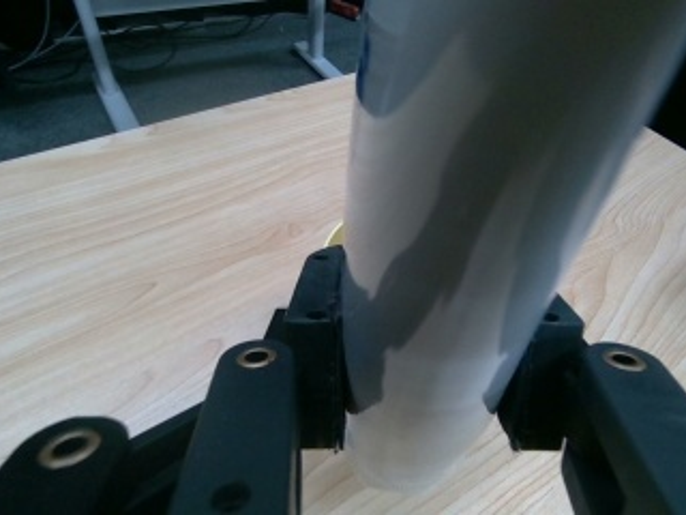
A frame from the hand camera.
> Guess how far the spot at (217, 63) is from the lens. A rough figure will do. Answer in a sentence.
The distance from the camera to the spot at (217, 63) is 1746 mm.
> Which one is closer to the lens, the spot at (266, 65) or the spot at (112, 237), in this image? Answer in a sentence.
In this photo, of the spot at (266, 65) and the spot at (112, 237), the one closer to the camera is the spot at (112, 237).
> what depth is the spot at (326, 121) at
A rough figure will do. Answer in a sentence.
Relative to the camera, the spot at (326, 121) sits at a depth of 454 mm.
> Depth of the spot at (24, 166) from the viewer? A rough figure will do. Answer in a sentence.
Seen from the camera, the spot at (24, 166) lies at a depth of 378 mm.
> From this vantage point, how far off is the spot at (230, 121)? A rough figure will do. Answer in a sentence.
The distance between the camera and the spot at (230, 121) comes out to 442 mm.
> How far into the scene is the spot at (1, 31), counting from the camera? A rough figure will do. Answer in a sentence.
Measured from the camera, the spot at (1, 31) is 1550 mm away.
